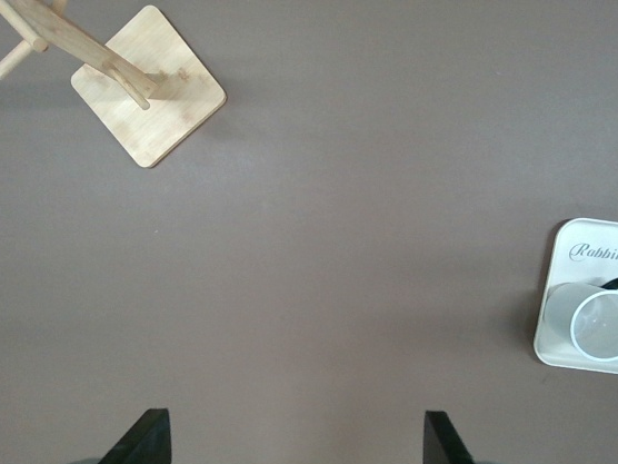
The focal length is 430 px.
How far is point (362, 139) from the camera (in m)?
0.608
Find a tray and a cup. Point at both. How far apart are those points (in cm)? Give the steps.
Tray: at (595, 250), depth ≈ 62.1 cm
Cup: at (600, 319), depth ≈ 63.0 cm
Offset across the image ≈ 10.2 cm
Depth offset = 63.0 - 62.1 = 0.9 cm
Distance = √(offset across the image² + depth offset²) = √(10.2² + 0.9²) = 10.2 cm
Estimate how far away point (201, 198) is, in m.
0.626
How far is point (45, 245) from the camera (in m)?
0.642
